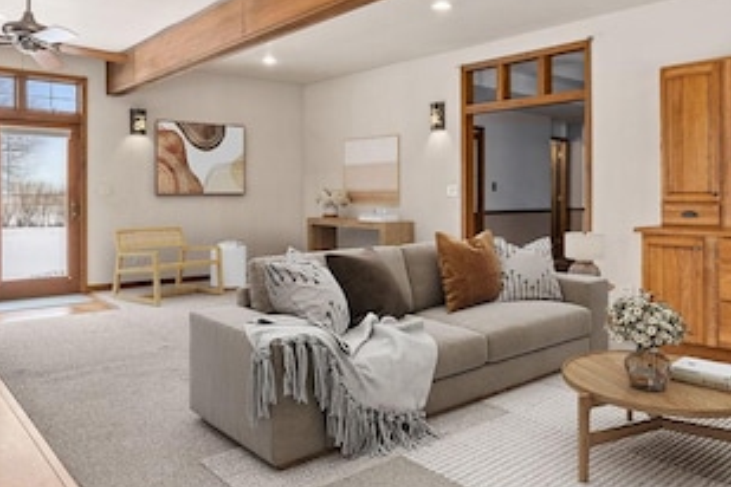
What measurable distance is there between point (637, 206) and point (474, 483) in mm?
3327

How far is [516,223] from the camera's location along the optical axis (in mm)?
8233

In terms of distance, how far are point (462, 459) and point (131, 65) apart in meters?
5.70

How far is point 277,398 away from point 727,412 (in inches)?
70.6

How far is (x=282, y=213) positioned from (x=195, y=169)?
1.42 m

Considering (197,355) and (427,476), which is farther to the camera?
(197,355)

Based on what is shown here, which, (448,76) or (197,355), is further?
(448,76)

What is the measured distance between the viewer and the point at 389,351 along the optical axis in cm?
307

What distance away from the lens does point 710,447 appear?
2920mm

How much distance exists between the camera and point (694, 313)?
4.32 m

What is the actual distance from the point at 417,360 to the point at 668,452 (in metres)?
1.22

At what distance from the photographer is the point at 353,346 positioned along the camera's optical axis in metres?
3.11

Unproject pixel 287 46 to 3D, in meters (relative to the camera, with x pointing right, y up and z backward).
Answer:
(-0.80, 2.10, -6.54)

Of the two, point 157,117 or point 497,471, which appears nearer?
point 497,471

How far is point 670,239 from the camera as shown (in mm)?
4435

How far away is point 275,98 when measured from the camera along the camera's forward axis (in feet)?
28.7

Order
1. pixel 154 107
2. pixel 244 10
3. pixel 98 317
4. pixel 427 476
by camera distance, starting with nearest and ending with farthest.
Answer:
pixel 427 476 < pixel 244 10 < pixel 98 317 < pixel 154 107

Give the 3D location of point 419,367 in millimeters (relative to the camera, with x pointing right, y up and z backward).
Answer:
(278, -594, -3128)

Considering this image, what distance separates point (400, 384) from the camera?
305 cm

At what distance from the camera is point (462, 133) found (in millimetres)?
6689

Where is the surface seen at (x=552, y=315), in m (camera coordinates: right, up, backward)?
(1.17, -0.43, -3.87)

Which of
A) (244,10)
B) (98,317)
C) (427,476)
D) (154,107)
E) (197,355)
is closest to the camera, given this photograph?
(427,476)

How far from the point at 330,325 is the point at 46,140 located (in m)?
5.35
